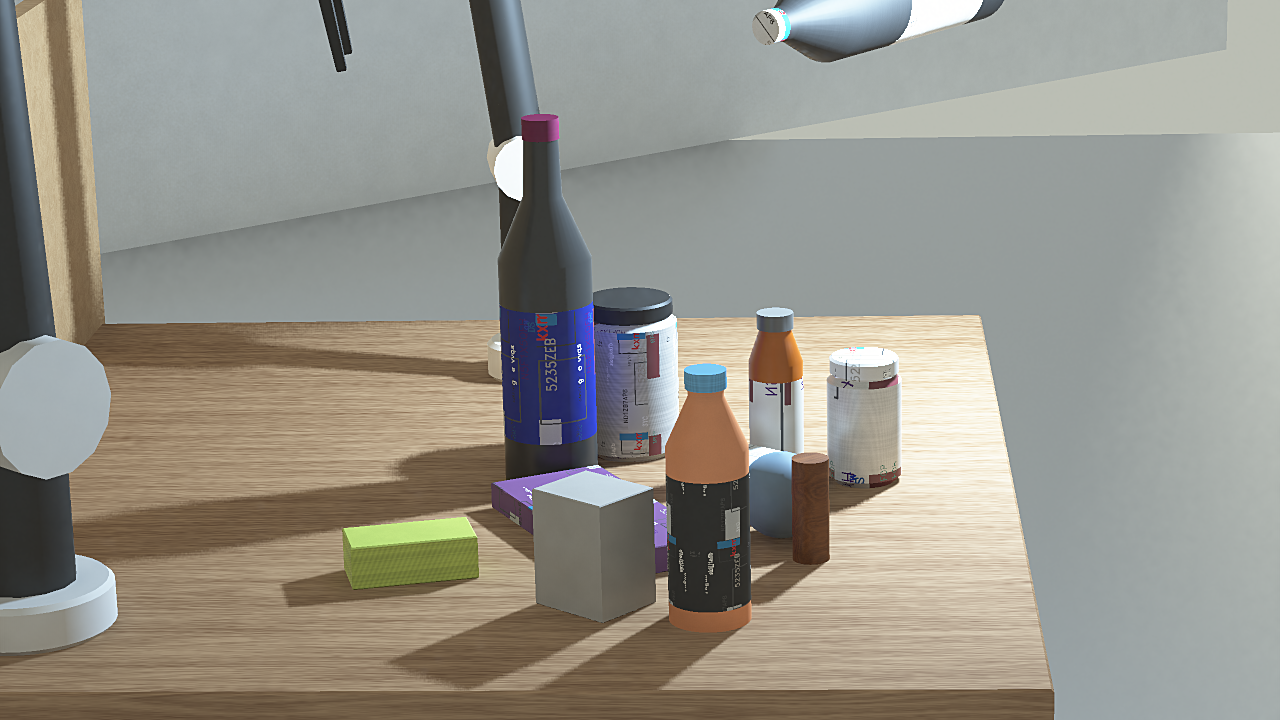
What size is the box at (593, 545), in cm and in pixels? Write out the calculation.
Physical size ≈ 11.0 cm
Endpoints: (592, 472), (595, 620)
Apparent size = √((595 − 592)² + (620 − 472)²) = 148 px
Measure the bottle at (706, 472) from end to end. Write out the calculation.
Physical size ≈ 19.1 cm
Endpoints: (704, 364), (711, 632)
Apparent size = √((711 − 704)² + (632 − 364)²) = 268 px
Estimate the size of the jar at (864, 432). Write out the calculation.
Physical size ≈ 11.3 cm
Endpoints: (864, 347), (864, 487)
Apparent size = 487 − 347 = 140 px
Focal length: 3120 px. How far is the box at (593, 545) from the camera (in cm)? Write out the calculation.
Distance from the camera = focal length × physical size / apparent size = 3120 × 11.0 / 148 = 231.9 cm
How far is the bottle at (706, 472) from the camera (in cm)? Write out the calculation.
Distance from the camera = focal length × physical size / apparent size = 3120 × 19.1 / 268 = 222.4 cm
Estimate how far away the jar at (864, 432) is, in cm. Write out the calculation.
Distance from the camera = focal length × physical size / apparent size = 3120 × 11.3 / 140 = 251.8 cm
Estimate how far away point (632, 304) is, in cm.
258.0
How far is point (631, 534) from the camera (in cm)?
224.1
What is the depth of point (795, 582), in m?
2.31
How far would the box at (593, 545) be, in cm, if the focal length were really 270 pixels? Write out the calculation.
Distance from the camera = focal length × physical size / apparent size = 270 × 11.0 / 148 = 20.1 cm
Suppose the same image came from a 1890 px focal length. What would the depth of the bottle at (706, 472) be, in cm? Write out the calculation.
Distance from the camera = focal length × physical size / apparent size = 1890 × 19.1 / 268 = 134.7 cm
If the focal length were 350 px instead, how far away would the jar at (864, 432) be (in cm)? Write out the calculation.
Distance from the camera = focal length × physical size / apparent size = 350 × 11.3 / 140 = 28.3 cm
